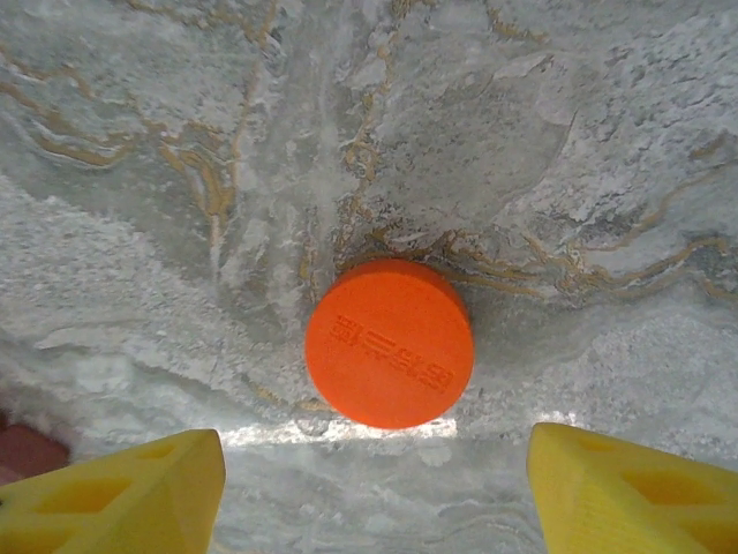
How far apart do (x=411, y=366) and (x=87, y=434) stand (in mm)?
135

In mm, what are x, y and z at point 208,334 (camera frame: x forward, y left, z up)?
(159, 57, -20)

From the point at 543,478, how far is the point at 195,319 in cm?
12.1

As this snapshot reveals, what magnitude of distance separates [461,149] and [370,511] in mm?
134

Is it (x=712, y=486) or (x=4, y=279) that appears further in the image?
(x=4, y=279)

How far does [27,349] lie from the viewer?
169 mm

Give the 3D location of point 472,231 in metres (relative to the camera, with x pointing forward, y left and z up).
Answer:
(0.140, -0.032, 0.014)

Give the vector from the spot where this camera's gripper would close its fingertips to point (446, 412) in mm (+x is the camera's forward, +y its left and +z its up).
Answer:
(62, -25, -11)

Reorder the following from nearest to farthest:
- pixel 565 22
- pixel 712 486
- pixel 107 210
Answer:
pixel 712 486 < pixel 565 22 < pixel 107 210

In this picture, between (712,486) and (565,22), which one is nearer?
(712,486)

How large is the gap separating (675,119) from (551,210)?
0.135 ft

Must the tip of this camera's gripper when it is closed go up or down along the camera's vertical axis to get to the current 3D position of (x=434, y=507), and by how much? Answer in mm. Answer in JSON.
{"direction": "down", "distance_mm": 49}

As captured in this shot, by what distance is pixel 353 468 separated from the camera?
0.541 feet

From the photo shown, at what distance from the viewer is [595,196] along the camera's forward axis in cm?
13.3

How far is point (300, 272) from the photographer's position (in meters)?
0.15

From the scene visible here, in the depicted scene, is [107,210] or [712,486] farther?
[107,210]

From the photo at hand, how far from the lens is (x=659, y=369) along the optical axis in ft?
0.47

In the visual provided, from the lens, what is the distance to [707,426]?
0.15 m

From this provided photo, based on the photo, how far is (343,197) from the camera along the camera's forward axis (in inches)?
5.59

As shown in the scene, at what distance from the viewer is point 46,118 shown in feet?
0.48

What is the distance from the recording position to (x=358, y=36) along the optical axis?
0.428 feet

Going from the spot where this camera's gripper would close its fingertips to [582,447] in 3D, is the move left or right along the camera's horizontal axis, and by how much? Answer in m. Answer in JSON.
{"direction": "right", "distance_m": 0.036}

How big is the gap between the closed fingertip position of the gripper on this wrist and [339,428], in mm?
72

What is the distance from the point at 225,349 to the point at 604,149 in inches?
5.44

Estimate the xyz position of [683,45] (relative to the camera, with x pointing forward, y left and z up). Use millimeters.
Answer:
(122, -85, 63)

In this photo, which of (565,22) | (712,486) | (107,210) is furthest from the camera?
(107,210)

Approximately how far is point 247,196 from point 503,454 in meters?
0.12
